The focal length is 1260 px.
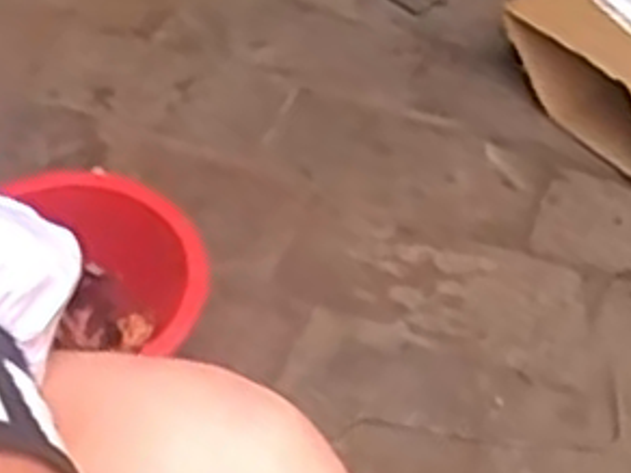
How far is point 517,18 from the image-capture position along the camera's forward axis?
1.115 m

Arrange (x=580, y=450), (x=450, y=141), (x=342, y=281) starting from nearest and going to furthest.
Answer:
1. (x=580, y=450)
2. (x=342, y=281)
3. (x=450, y=141)

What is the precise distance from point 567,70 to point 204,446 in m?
0.818

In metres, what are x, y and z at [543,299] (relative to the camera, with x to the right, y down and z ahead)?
(0.177, 0.049, 0.986)

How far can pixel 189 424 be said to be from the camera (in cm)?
33.7

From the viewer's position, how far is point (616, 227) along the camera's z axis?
1046 mm

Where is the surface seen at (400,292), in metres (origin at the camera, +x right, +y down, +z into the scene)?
(0.066, 0.044, 0.985)

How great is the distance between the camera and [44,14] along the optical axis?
4.029ft

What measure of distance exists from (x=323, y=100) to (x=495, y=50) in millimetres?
171

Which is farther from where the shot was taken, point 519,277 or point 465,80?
point 465,80

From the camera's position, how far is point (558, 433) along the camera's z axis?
891mm

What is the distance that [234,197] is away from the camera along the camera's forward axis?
1041mm

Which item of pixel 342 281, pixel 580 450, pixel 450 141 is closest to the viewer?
pixel 580 450

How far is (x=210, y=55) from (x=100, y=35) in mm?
109

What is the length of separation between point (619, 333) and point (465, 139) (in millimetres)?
242

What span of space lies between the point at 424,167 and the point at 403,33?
0.192 m

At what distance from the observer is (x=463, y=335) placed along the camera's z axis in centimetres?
96.1

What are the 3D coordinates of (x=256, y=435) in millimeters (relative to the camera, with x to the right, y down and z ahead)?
(-16, 53, 337)

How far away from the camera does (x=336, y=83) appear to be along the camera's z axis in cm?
116.5

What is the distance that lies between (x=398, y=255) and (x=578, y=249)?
0.145 m

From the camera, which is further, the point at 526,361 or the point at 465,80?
the point at 465,80

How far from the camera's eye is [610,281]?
99.1 cm
